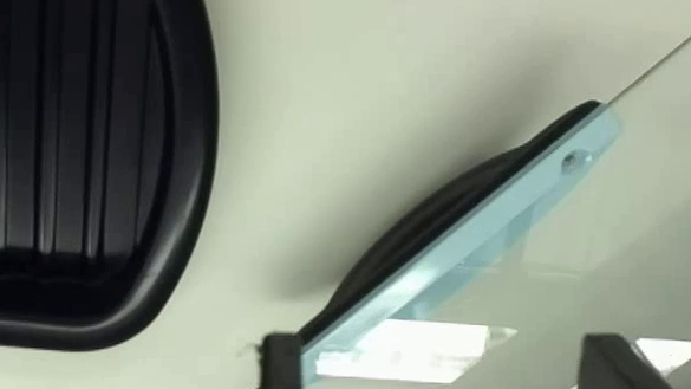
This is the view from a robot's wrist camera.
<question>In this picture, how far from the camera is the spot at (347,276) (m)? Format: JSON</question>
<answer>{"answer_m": 0.309}</answer>
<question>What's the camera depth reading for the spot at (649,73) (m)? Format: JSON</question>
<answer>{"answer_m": 0.319}</answer>
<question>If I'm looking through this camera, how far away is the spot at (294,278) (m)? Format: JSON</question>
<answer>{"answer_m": 0.327}</answer>
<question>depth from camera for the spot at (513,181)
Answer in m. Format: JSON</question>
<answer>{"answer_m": 0.279}</answer>
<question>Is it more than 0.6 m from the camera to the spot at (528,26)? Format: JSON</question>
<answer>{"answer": false}</answer>
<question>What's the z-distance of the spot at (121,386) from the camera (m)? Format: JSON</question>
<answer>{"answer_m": 0.331}</answer>
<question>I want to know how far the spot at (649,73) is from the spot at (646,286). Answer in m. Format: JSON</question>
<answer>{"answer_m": 0.082}</answer>
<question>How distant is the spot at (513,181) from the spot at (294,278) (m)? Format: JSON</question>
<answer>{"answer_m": 0.093}</answer>
